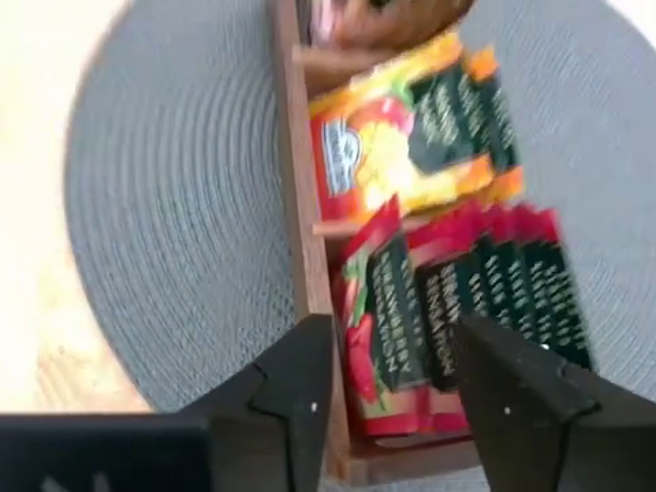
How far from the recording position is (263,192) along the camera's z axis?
8.55 inches

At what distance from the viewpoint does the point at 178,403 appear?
7.20 inches

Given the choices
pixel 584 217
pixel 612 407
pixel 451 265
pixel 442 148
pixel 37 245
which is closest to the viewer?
pixel 612 407

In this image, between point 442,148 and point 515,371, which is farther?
point 442,148

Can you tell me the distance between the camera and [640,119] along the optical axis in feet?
0.894

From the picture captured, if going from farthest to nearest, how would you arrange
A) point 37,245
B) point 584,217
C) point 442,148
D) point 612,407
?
point 584,217 → point 37,245 → point 442,148 → point 612,407

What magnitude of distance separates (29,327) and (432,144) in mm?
178

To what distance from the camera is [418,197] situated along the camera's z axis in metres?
0.169

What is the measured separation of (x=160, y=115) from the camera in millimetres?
222

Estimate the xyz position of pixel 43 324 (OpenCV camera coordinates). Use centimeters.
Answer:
(-11.6, 3.2, 18.5)

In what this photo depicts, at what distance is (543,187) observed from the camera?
245mm

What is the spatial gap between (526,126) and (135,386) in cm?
24.6

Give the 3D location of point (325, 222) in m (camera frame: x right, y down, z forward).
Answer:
(-0.001, -0.009, 0.168)

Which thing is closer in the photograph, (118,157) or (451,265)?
(451,265)

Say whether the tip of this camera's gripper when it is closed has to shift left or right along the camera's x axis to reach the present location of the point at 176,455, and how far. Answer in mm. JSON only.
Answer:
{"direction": "left", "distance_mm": 28}

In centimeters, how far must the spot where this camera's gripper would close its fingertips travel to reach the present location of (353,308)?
4.8

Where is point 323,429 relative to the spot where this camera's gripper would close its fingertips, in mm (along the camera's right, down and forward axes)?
(-17, 18, -20)

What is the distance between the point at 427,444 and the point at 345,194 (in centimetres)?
9.8

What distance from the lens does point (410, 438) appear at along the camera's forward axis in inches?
5.38

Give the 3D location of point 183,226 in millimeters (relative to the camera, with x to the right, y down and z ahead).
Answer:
(-66, -9, 206)

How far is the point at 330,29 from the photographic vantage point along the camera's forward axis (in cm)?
18.8

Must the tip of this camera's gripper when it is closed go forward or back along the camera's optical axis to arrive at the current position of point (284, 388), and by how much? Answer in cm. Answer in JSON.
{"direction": "back", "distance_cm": 4.2}

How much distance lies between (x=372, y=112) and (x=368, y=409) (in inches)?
4.56

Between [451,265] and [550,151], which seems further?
[550,151]

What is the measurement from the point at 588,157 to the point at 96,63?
276 millimetres

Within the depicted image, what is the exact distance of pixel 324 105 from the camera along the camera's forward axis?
0.193 metres

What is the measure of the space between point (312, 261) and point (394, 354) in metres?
0.045
